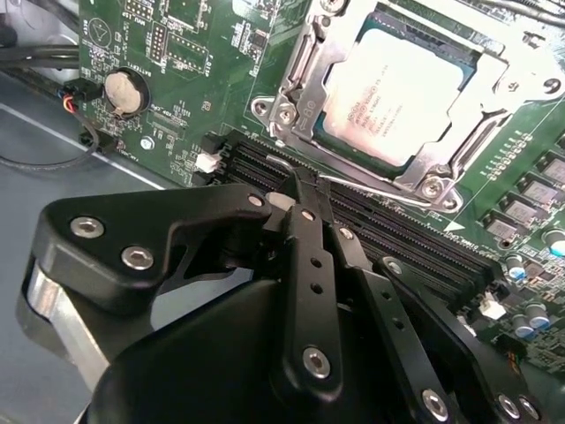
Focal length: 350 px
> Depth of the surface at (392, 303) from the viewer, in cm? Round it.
The depth is 9 cm.
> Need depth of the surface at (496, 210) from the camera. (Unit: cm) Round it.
Close to 15 cm.
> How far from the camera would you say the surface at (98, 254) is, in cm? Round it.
That's 7 cm.
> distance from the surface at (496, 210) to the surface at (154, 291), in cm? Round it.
~14 cm
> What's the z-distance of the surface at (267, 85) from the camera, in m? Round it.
0.15 m, roughly.
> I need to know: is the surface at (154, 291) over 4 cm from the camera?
Yes
